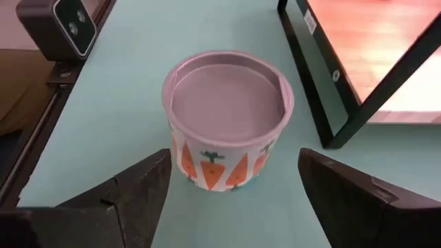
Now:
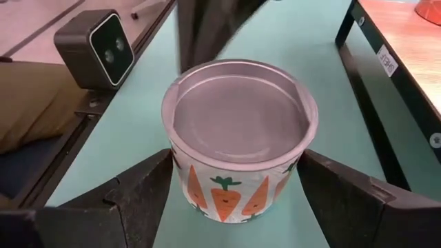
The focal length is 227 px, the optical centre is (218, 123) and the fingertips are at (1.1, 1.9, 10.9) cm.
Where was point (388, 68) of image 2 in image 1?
[311, 28]
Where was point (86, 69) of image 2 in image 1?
[53, 41]
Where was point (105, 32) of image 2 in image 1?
[66, 4]
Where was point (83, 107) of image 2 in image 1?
[54, 78]
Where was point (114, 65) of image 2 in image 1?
[78, 37]
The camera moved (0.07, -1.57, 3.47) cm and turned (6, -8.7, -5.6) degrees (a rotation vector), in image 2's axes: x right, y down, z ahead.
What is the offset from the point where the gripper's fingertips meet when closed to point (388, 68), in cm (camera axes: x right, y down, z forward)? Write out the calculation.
In image 1: (311, 28)
Lens distortion: small
Corrected for the turn = (311, 28) rotated by (-6, 8.7, 5.6) degrees = (358, 60)
Shift in x = 358 - 388 = -30 px
Pixels from centre = 358 - 218 = 140 px
Depth = (focal length × move right - pixels from centre × move ahead) / shift = (227 × 0.07 - 140 × 3.47) / (-30) = (15.89 - 485.8) / (-30) = -469.91 / (-30) = 15.7 cm
Right of the camera ≈ 11.9 cm
Down from the camera ≈ -3.9 cm
From the fingertips = (right, down, depth) - fingertips = (11.9, -3.9, 15.7) - (1.1, 1.9, 10.9) = (10.8, -5.8, 4.8) cm
Between the fingers? no
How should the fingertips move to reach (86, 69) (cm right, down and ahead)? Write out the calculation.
In image 1: (53, 41)
Lens distortion: small
Corrected for the turn = (53, 41) rotated by (-6, 8.7, 5.6) degrees = (111, 61)
Shift in x = 111 - 86 = 25 px
Pixels from centre = 111 - 218 = -107 px
Depth = (focal length × move right - pixels from centre × move ahead) / shift = (227 × 0.07 - (-107) × 3.47) / 25 = (15.89 - (-371.29)) / 25 = 387.18 / 25 = 15.5 cm
Right of the camera = (x - centre x) × depth / focal length = (86 - 218) × 15.5 / 227 = -9.0 cm
Down from the camera = (y - centre y) × depth / focal length = (69 - 123) × 15.5 / 227 = -3.7 cm
From the fingertips = (right, down, depth) - fingertips = (-9.0, -3.7, 15.5) - (1.1, 1.9, 10.9) = (-10.1, -5.6, 4.6) cm
Between the fingers? no
